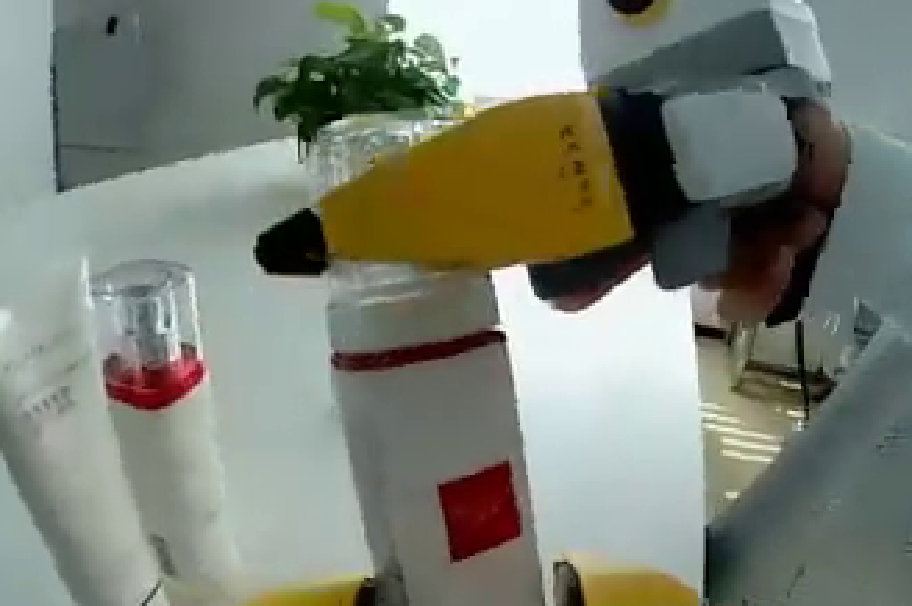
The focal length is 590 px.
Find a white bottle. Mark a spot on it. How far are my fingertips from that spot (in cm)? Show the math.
Where the fingertips would meet: pixel (429, 524), depth: about 12.4 cm
White bottle: pixel (421, 368), depth: about 9.1 cm
Forward = object depth - fingertip depth = 9.1 - 12.4 = -3.3 cm
Right of the fingertips: about -0.1 cm
Down from the fingertips: about -4.0 cm
Straight-line distance = sqrt(forward^2 + right^2 + down^2) = sqrt((-3.3)^2 + (-0.1)^2 + (-4.0)^2) = 5.2 cm
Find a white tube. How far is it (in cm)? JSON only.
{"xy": [26, 354], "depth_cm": 15.1}
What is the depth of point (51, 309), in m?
0.16
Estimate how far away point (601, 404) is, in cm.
45.5
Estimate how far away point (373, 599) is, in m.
0.10
